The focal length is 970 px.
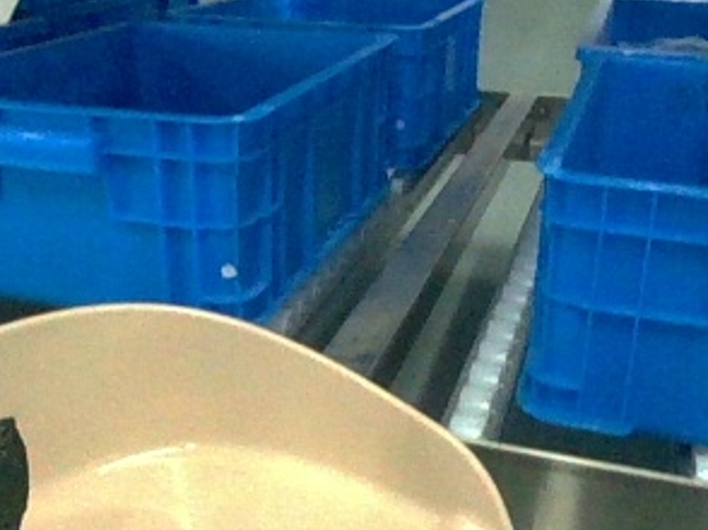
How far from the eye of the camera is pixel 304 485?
0.33 meters

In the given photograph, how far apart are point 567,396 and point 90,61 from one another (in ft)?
2.11

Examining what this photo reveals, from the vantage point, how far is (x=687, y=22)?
4.362 ft

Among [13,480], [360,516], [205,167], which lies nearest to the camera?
[13,480]

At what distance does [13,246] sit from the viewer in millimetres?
736

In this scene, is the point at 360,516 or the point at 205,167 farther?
the point at 205,167

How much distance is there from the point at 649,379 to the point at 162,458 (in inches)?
13.47

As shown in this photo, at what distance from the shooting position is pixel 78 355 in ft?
1.10

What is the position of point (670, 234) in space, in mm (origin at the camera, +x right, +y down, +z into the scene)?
(176, -17, 539)

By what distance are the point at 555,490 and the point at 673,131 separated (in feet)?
1.69

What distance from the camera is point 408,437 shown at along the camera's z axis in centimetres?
31.7

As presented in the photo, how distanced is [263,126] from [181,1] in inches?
33.88

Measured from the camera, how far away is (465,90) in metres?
1.33

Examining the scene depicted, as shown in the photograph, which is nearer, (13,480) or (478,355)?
(13,480)

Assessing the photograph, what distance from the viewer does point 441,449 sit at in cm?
31.2

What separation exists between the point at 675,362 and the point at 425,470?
1.001 feet

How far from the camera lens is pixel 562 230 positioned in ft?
1.84

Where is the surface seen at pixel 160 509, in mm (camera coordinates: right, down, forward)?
(-65, 82, 322)

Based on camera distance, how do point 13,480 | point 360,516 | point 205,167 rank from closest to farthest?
point 13,480 < point 360,516 < point 205,167

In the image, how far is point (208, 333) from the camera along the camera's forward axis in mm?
333

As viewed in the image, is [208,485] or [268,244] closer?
[208,485]

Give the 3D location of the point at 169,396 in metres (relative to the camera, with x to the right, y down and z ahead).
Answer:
(-0.065, 0.046, 0.340)

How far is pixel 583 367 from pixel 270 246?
255mm
